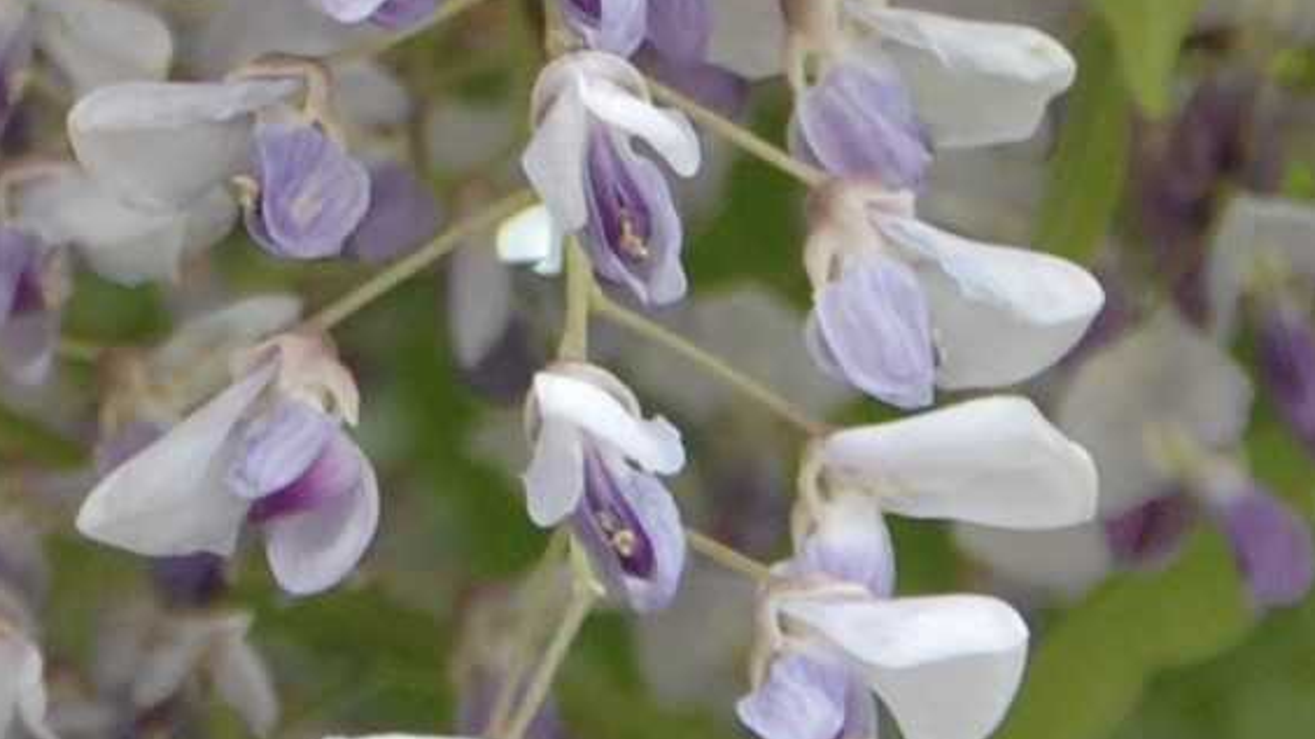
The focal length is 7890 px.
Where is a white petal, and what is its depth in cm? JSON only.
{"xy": [966, 465], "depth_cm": 49.6}
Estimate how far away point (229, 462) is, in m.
0.514
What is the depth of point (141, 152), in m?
0.527
